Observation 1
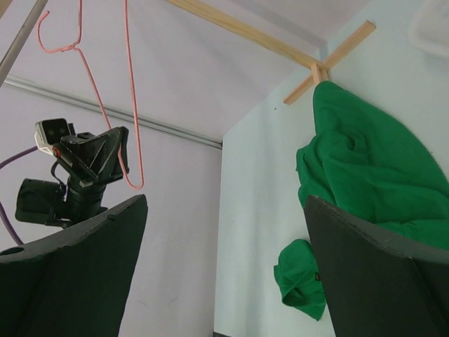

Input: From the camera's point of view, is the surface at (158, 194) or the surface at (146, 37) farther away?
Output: the surface at (158, 194)
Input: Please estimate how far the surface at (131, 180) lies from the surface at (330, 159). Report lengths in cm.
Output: 69.9 cm
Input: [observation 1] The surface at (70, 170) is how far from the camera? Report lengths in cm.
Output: 41.3 cm
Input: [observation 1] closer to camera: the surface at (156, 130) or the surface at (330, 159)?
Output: the surface at (330, 159)
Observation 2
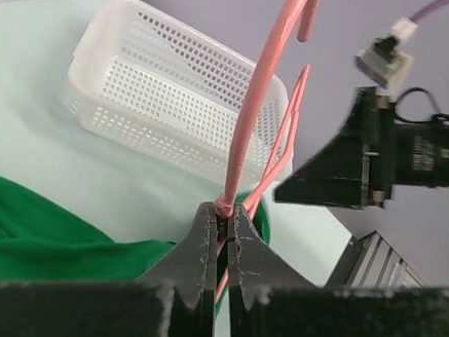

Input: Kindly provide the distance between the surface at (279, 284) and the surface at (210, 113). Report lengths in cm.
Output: 69.4 cm
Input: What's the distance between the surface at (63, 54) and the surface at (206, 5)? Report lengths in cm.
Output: 31.1 cm
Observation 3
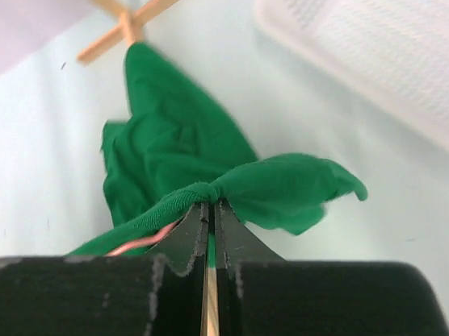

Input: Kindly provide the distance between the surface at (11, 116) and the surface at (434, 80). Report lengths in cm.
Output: 79.5 cm
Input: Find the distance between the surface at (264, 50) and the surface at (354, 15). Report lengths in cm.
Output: 12.2 cm
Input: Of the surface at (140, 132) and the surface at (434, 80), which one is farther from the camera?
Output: the surface at (140, 132)
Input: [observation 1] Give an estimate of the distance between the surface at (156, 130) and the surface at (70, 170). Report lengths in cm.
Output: 67.1 cm
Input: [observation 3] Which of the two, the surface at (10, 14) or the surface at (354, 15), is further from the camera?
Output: the surface at (10, 14)
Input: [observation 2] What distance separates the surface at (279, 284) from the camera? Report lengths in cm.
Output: 7.7 cm
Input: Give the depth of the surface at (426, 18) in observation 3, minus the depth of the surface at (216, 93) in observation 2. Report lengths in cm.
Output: -40.9 cm
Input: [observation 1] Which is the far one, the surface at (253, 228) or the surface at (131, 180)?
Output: the surface at (131, 180)
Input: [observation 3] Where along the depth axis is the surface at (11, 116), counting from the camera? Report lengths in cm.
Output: 69.5 cm
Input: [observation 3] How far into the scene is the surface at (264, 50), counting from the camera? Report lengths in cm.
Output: 45.4 cm
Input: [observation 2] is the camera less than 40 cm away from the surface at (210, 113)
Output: no
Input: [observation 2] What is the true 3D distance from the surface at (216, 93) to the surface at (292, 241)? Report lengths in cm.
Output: 31.3 cm
